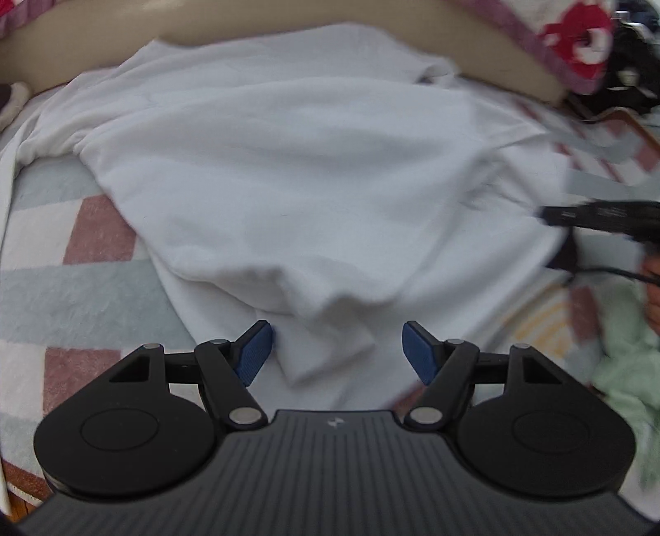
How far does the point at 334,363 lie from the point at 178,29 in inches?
19.01

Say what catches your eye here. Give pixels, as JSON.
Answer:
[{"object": "pale green cloth", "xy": [627, 371]}]

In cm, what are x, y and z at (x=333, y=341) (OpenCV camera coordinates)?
(0.1, 4.3, 15.9)

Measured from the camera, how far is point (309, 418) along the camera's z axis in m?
0.061

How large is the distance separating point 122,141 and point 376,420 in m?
0.264

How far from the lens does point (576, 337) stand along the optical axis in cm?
21.2

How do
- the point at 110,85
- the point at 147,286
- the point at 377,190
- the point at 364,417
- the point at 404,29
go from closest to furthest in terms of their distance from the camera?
the point at 364,417 → the point at 147,286 → the point at 377,190 → the point at 110,85 → the point at 404,29

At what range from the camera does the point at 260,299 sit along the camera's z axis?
16.5 centimetres

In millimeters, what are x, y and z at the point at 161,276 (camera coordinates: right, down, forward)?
(-104, 10, 170)

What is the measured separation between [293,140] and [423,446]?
211 millimetres

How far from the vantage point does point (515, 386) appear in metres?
0.066

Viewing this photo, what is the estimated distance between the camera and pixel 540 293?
227 millimetres

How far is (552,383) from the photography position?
6.8cm

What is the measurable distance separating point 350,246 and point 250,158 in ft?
0.325

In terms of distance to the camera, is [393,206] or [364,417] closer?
[364,417]

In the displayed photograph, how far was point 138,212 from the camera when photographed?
0.182 metres

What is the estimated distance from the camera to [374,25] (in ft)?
1.238

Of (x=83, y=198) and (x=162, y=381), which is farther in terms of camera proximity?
(x=83, y=198)
